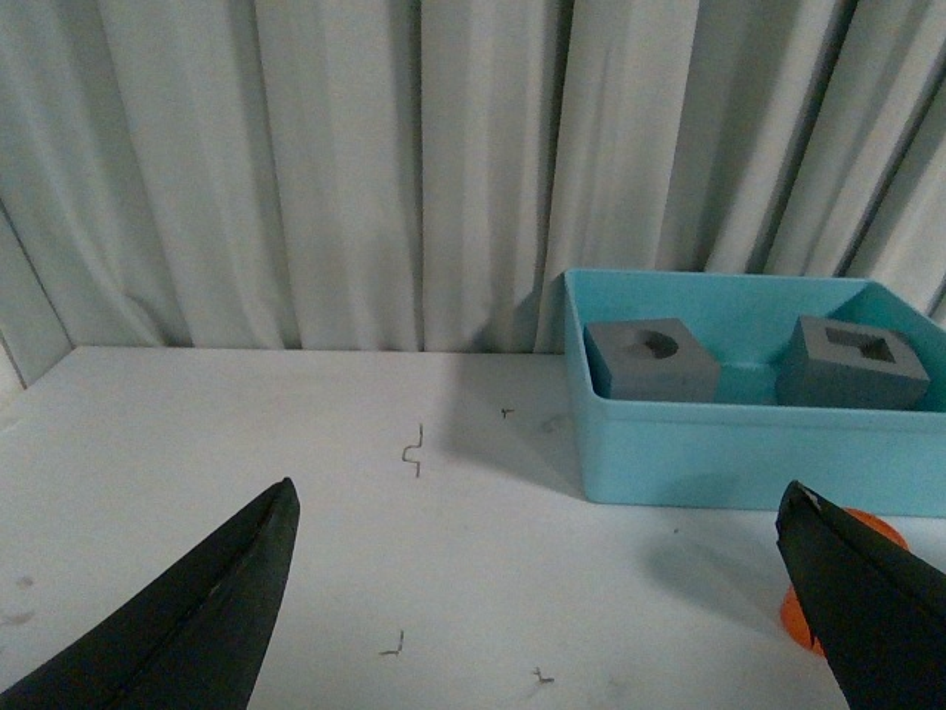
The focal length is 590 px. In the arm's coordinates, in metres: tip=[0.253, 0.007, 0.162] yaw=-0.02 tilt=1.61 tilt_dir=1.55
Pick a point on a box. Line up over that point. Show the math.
Box: at (710, 451)
Going straight down, the gripper lands: below the picture
Error right in the picture ≈ 0.170 m
Error up in the picture ≈ 0.263 m
Picture right, in the arm's axes = (cos(yaw), sin(yaw)) = (cos(-0.02), sin(-0.02)) = (1.000, -0.020)
Picture up, in the arm's axes = (-sin(yaw), cos(yaw)) = (0.020, 1.000)
Move = error right × picture right + error up × picture up = 0.170 × (1.000, -0.020) + 0.263 × (0.020, 1.000) = (0.175, 0.260) m
Target = tip + move = (0.253, 0.007) + (0.175, 0.260) = (0.428, 0.267) m
Distance to move = √(0.175² + 0.260²) = 0.313 m
Lined up to begin with (within 0.02 m)? 0.313 ≥ 0.02, so no
